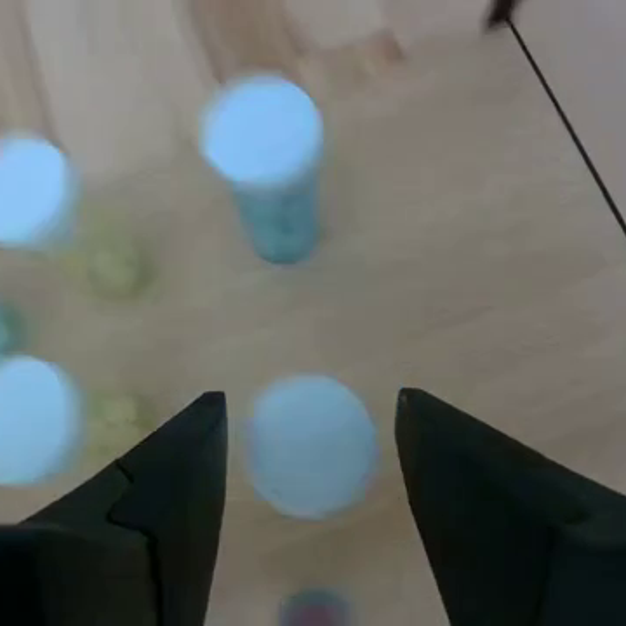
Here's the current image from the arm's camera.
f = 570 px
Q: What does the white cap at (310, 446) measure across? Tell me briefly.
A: Looks like 24 millimetres.
